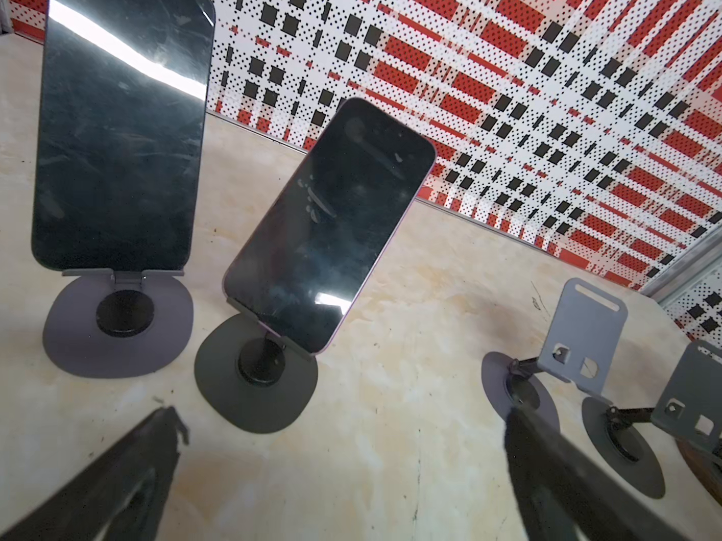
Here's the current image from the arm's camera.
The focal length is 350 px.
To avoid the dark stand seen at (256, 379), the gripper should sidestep right.
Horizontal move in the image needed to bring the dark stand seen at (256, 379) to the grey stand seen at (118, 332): left.
